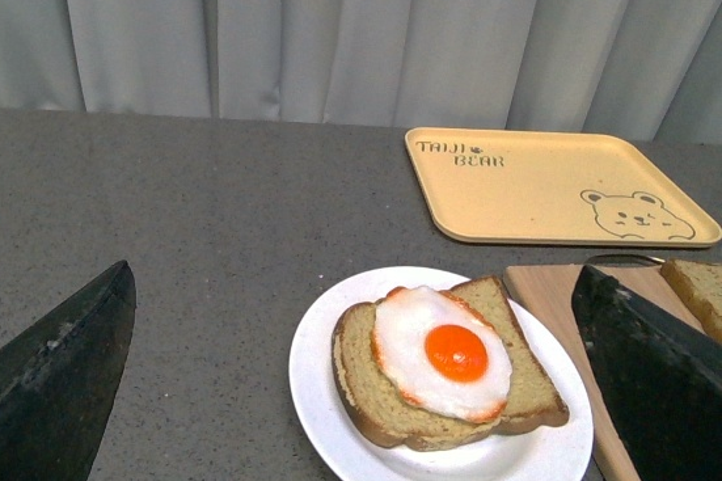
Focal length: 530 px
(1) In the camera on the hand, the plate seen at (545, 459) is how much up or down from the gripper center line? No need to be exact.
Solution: 24cm down
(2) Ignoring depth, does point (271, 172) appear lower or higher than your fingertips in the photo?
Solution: higher
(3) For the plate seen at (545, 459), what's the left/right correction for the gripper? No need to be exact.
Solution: 14cm right
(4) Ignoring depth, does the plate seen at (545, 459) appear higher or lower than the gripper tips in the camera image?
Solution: lower
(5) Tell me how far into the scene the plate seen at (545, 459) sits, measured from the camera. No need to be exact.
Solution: 32cm
